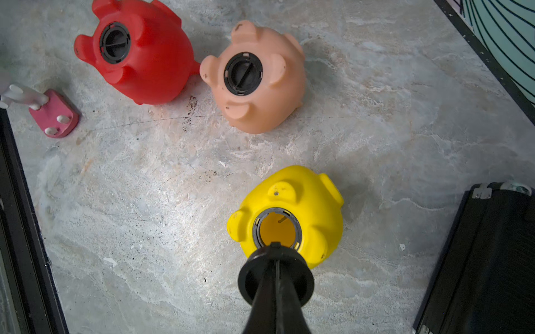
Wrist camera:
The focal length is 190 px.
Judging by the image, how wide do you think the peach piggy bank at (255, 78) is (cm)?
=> around 11.4 cm
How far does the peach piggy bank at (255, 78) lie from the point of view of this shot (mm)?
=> around 203 mm
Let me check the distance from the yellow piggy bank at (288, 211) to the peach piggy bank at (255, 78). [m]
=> around 0.135 m
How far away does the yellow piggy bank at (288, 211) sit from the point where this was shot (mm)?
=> around 178 mm
